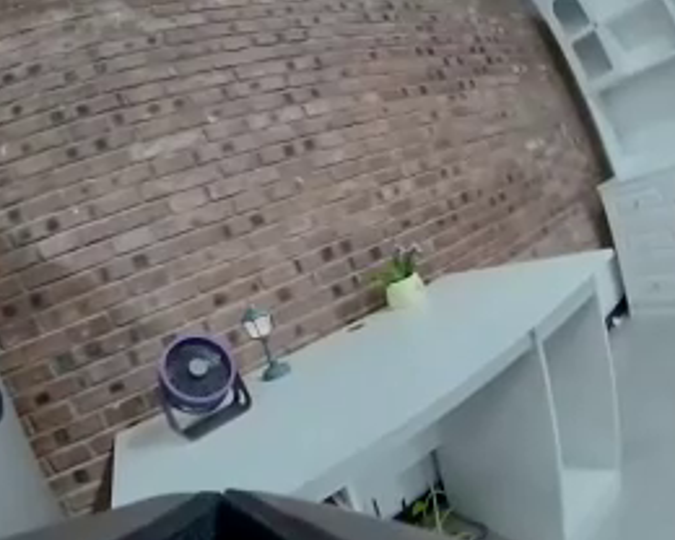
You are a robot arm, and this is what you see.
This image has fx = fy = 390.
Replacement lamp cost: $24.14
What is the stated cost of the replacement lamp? The stated cost of the replacement lamp is $24.14.
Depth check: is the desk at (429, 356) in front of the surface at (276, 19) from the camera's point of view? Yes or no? Yes
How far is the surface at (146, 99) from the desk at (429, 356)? 39.3 inches
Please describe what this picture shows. The picture shows a tilted view of a white piece of furniture against a brick wall, with a purple fan, a small lantern-shaped lamp and a potted plant on top of it, and white shelving to the right.
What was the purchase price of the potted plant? The price of the potted plant cannot be determined from the photo.
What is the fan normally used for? A fan is normally used to move air and provide cooling.
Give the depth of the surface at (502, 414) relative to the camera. 37.4 inches
